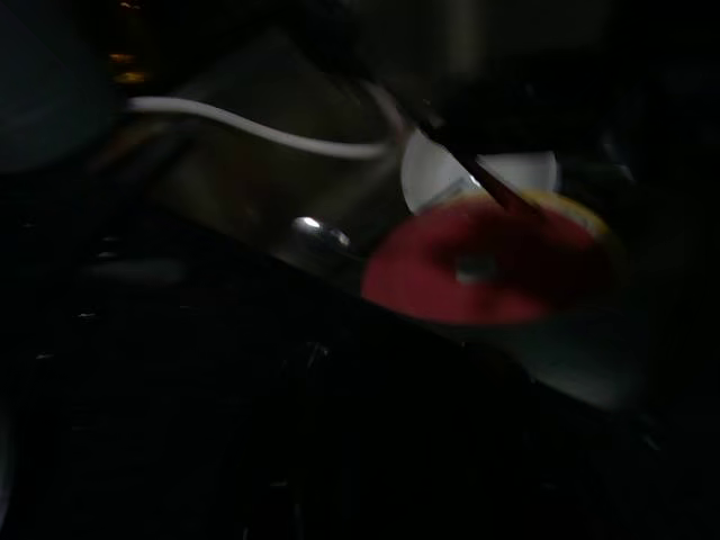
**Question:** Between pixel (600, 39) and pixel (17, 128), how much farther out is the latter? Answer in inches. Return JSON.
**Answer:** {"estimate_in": 4.5}

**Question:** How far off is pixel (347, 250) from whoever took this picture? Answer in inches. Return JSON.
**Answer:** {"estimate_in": 17.8}

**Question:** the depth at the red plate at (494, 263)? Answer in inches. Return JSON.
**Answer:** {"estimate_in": 14.6}

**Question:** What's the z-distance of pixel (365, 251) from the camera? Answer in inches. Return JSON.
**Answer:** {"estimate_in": 17.5}

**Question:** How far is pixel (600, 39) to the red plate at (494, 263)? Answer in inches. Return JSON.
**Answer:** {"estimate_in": 8.9}

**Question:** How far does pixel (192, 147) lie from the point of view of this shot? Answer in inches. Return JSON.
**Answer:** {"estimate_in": 14.5}

